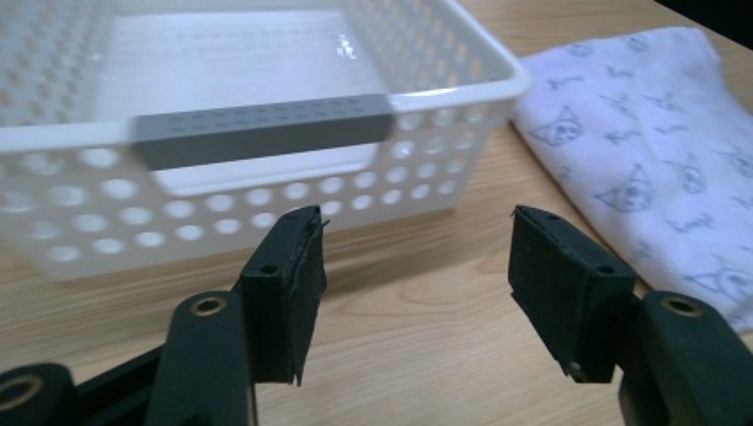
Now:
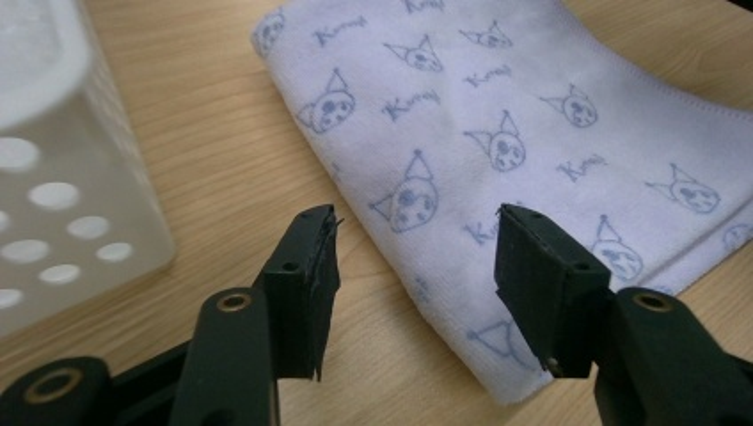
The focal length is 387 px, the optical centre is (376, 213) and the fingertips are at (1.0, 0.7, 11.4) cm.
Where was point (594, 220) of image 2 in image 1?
out of view
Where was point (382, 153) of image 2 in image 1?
[609, 163]
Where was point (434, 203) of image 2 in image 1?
[650, 199]
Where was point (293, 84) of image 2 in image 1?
[531, 111]
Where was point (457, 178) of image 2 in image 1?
[663, 187]
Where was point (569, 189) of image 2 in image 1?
[743, 212]
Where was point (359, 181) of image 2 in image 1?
[588, 179]
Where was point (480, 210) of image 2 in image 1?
[676, 212]
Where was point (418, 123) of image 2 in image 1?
[634, 148]
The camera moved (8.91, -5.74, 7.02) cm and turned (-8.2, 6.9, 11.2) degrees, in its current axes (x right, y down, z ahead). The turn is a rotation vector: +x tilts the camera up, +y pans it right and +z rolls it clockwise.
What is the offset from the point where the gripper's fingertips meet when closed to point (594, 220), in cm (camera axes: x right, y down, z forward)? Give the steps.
Same point in image 1: out of view, so can't triangulate
Estimated depth ≈ 15.1 cm
Right of the camera = (x - centre x) · depth / focal length = (594 - 376) · 15.1 / 387 = 8.5 cm
Down from the camera = (y - centre y) · depth / focal length = (220 - 213) · 15.1 / 387 = 0.3 cm
From the fingertips = (right, down, depth) - fingertips = (8.5, 0.3, 15.1) - (1.0, 0.7, 11.4) = (7.5, -0.4, 3.7) cm
Between the fingers? no
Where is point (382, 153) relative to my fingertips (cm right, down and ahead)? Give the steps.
Same point in image 1: (609, 163)
Lens distortion: small
With the camera's turn undone = (609, 163) rotated by (8.2, -6.9, -11.2) degrees = (538, 71)
Disparity in x = 538 - 382 = 156 px
Pixels from centre = 538 - 376 = 162 px
Depth = (focal length · move right - pixels from centre · move ahead) / disparity = (387 · 8.91 - 162 · 7.02) / 156 = (3448.17 - 1137.24) / 156 = 2310.93 / 156 = 14.8 cm
Right of the camera = (x - centre x) · depth / focal length = (382 - 376) · 14.8 / 387 = 0.2 cm
Down from the camera = (y - centre y) · depth / focal length = (153 - 213) · 14.8 / 387 = -2.3 cm
From the fingertips = (right, down, depth) - fingertips = (0.2, -2.3, 14.8) - (1.0, 0.7, 11.4) = (-0.8, -3.0, 3.4) cm
Between the fingers? no
